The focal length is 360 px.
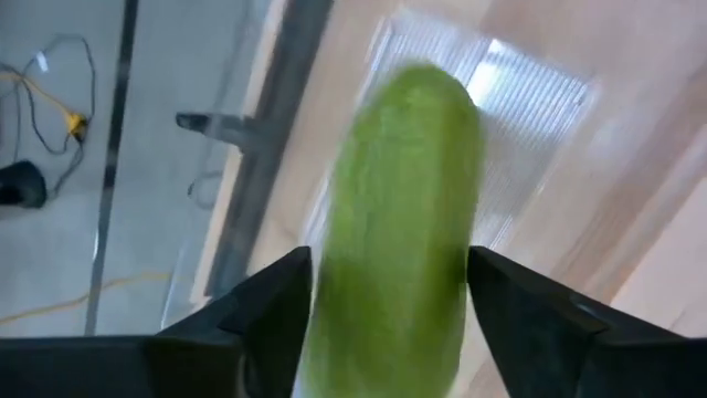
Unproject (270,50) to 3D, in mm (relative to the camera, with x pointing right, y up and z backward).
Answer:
(-56, 99, -232)

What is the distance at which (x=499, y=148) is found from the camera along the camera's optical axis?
204 mm

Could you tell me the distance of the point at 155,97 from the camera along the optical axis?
1.447m

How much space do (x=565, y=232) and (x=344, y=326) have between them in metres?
0.158

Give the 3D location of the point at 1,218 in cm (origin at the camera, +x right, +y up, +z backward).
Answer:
(-208.2, -9.4, -207.9)

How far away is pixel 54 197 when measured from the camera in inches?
72.63

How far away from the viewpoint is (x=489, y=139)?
20.5 cm

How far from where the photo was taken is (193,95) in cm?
136.8

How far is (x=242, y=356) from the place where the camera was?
58 mm

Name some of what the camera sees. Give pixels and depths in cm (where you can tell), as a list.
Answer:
- clear tray (530, 111)
- green cucumber (403, 221): 9.4 cm

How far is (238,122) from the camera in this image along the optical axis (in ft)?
0.798

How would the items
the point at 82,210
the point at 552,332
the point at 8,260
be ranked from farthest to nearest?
the point at 8,260 → the point at 82,210 → the point at 552,332

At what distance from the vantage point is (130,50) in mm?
1450

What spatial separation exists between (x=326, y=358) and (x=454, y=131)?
0.071 meters

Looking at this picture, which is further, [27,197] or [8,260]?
[8,260]

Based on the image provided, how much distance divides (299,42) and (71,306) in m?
2.391

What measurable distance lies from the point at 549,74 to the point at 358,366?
0.581 ft

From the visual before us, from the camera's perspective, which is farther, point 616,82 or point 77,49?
point 77,49
